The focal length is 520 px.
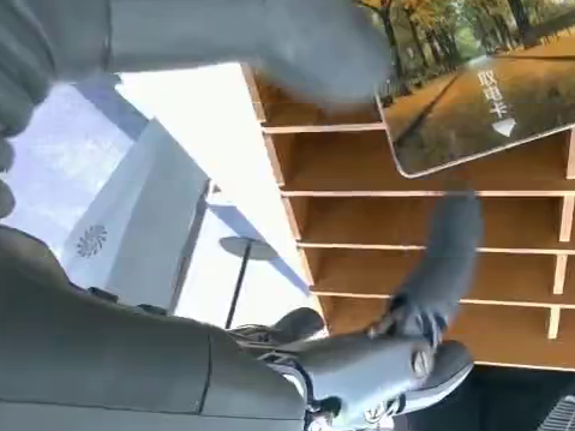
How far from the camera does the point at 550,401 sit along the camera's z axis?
781mm

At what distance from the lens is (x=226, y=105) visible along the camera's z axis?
12.85 inches

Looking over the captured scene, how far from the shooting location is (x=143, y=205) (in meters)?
1.415

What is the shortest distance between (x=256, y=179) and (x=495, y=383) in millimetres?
647

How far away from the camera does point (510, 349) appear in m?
0.224

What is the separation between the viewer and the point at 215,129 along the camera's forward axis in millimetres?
352

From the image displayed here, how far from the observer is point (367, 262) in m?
0.229

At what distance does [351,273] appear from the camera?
23.0cm

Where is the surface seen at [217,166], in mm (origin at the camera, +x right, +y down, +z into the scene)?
(-50, -36, 395)

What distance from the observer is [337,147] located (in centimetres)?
20.0

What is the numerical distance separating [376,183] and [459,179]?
30mm

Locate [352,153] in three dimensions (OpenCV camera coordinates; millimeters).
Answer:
(25, -24, 197)

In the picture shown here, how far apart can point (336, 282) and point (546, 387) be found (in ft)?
2.416

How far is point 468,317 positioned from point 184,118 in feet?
0.715

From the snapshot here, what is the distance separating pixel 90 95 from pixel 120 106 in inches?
3.73

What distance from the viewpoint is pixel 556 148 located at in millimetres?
169

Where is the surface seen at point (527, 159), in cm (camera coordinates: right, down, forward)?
(8.3, -2.0, 17.0)
